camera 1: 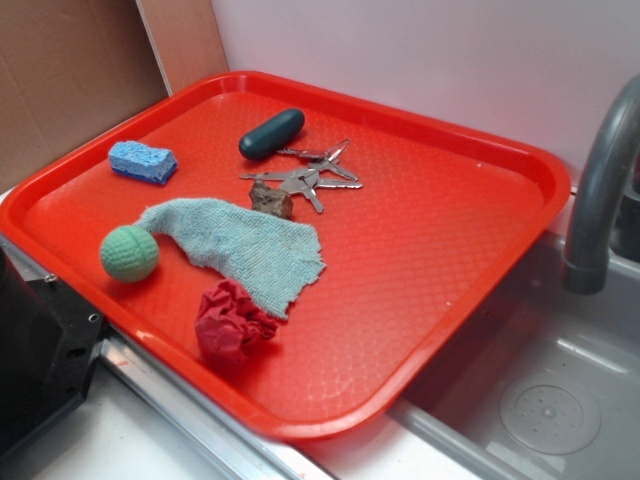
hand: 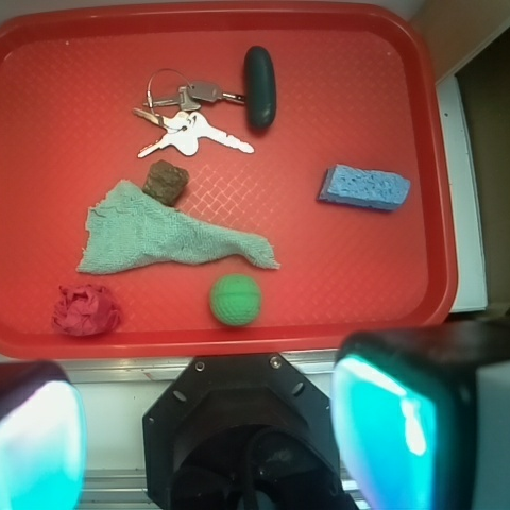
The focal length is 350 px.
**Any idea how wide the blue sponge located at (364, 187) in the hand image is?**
4 cm

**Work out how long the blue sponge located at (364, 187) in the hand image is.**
8 cm

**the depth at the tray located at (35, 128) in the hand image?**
33 cm

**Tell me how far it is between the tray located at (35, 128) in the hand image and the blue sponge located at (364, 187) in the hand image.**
32 cm

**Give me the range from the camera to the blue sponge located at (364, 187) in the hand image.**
32 cm

